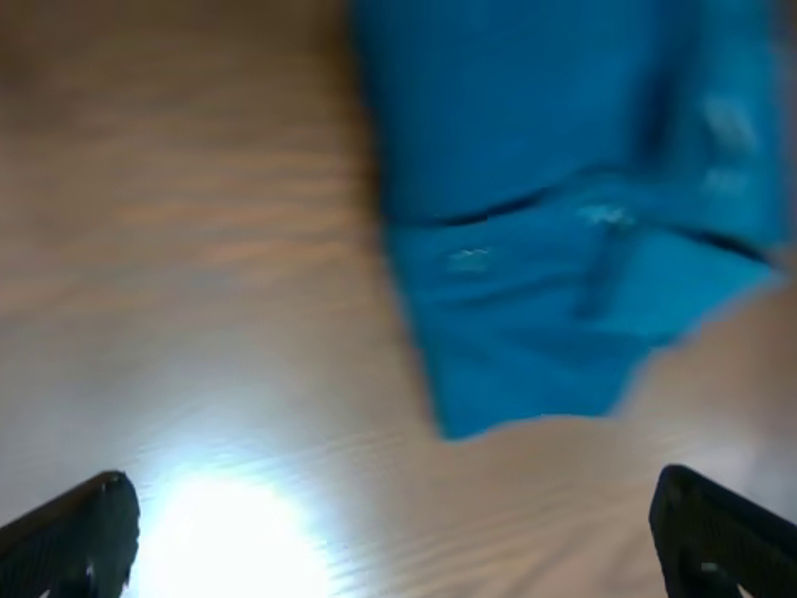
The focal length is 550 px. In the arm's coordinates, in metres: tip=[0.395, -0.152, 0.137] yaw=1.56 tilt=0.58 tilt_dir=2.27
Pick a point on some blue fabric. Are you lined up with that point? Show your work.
Blue fabric: at (578, 123)
Spot straight below the gripper: (226, 352)
Gap right in the image ≈ 0.150 m
Gap up in the image ≈ 0.102 m
Image right, in the arm's axes = (cos(yaw), sin(yaw)) = (cos(1.56), sin(1.56)) = (0.011, 1.000)
Image up, in the arm's axes = (-sin(yaw), cos(yaw)) = (-1.000, 0.011)
Move = gap right · image right + gap up · image up = 0.150 · (0.011, 1.000) + 0.102 · (-1.000, 0.011) = (-0.100, 0.151) m
New position = tip + move = (0.395, -0.152) + (-0.100, 0.151) = (0.295, -0.001) m
Distance to move = √((-0.100)² + 0.151²) = 0.181 m
Lined up (within 0.02 m)? 0.181 ≥ 0.02, so no
